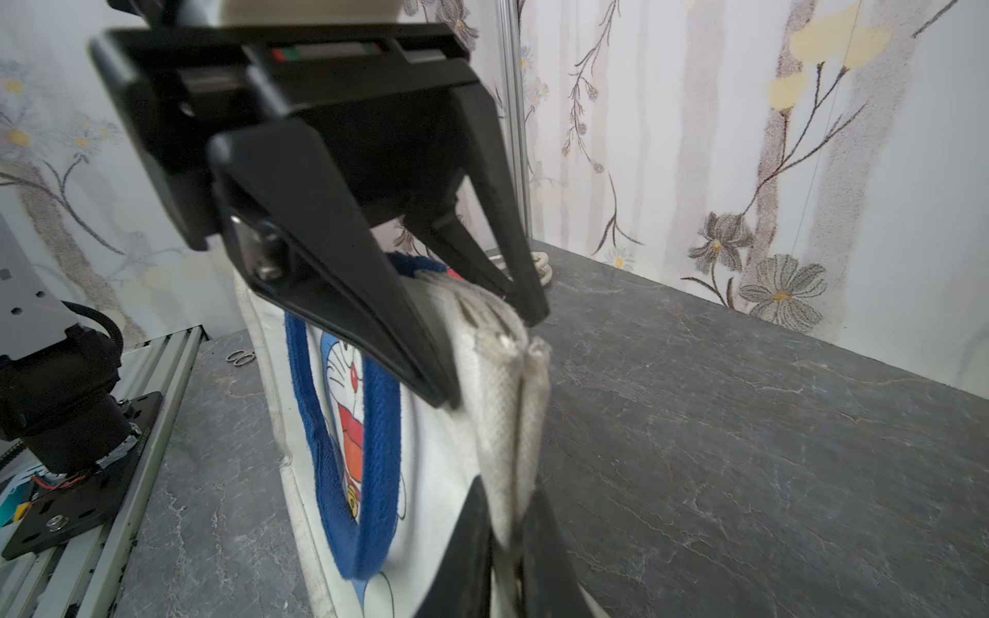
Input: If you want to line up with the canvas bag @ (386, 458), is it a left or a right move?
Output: Left
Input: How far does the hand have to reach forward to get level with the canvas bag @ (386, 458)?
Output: ~2.7 cm
